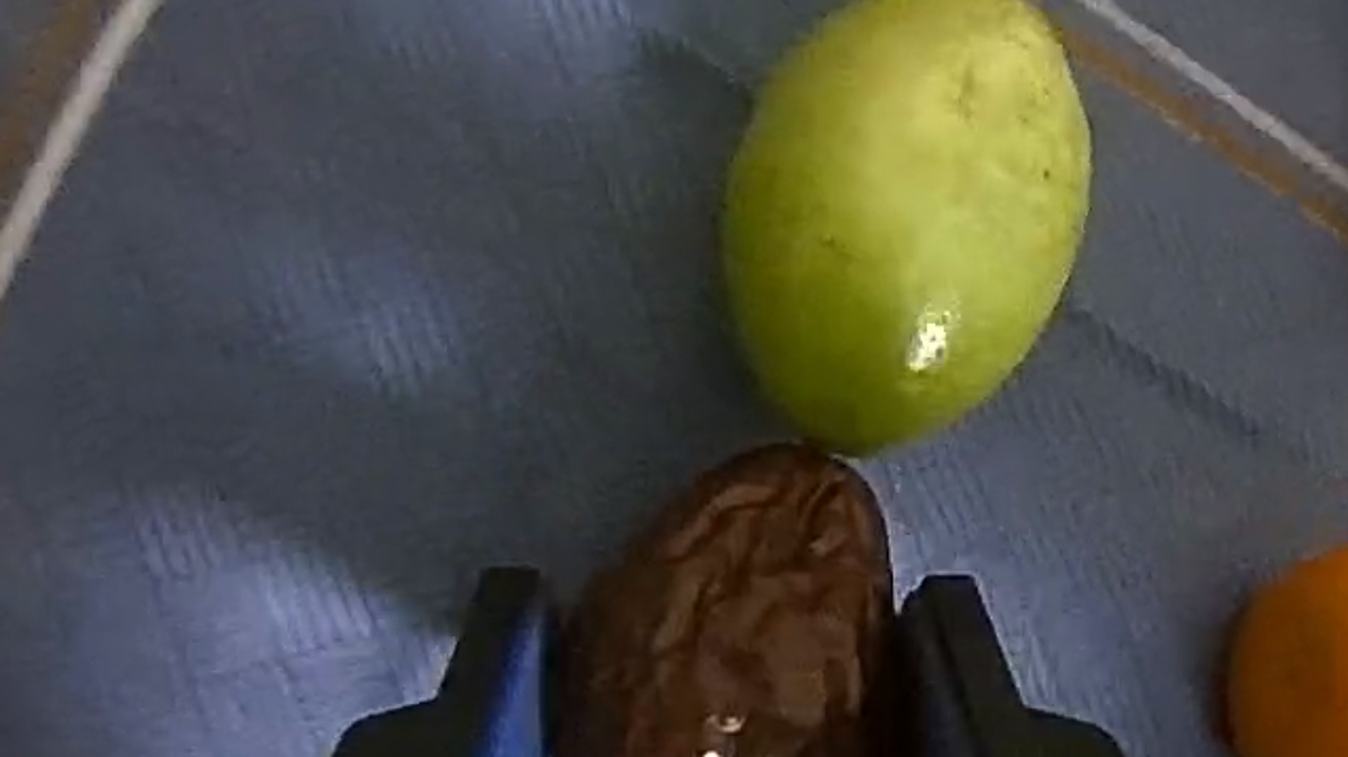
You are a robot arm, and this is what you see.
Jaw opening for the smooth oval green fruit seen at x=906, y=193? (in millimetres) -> about 39 mm
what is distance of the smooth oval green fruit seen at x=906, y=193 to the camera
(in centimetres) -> about 12.0 cm
